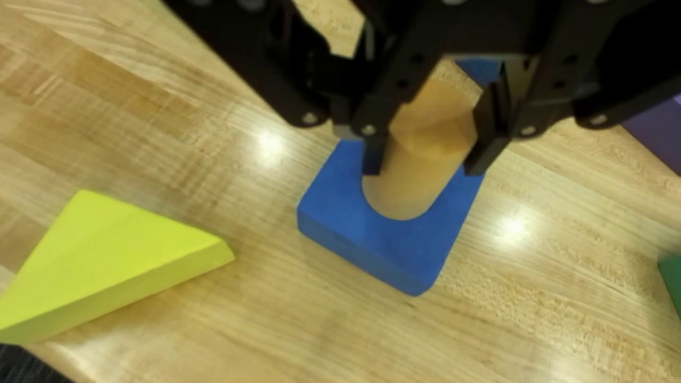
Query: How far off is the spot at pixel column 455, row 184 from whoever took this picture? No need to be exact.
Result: 21 cm.
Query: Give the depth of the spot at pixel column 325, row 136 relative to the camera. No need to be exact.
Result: 26 cm.
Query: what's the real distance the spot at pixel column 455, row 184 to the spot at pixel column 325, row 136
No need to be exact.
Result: 9 cm.
